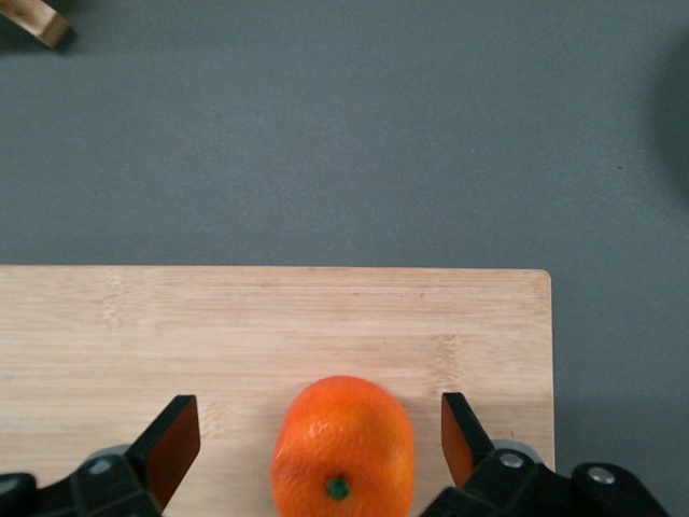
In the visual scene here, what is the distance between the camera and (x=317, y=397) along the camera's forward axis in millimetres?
184

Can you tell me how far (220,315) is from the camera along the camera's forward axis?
0.227 metres

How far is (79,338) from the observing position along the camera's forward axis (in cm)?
22.9

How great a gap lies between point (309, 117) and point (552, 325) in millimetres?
186

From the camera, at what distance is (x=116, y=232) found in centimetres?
24.6

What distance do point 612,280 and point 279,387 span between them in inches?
7.75

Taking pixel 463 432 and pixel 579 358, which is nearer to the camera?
pixel 463 432

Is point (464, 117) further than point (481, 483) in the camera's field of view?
Yes

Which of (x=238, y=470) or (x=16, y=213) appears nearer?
(x=238, y=470)

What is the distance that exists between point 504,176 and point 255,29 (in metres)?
0.174

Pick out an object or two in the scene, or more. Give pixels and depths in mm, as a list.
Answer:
- wooden cutting board (269, 323): 226 mm
- orange (345, 452): 160 mm

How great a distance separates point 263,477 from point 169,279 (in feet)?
0.389

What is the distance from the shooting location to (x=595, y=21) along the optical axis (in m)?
0.248

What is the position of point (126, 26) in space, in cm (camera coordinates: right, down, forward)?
(-13.6, -14.6, 25.5)

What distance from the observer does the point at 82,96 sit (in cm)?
25.2

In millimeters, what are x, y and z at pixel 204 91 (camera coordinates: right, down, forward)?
(-87, -104, 251)

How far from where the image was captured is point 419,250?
0.790ft

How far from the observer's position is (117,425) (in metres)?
0.225
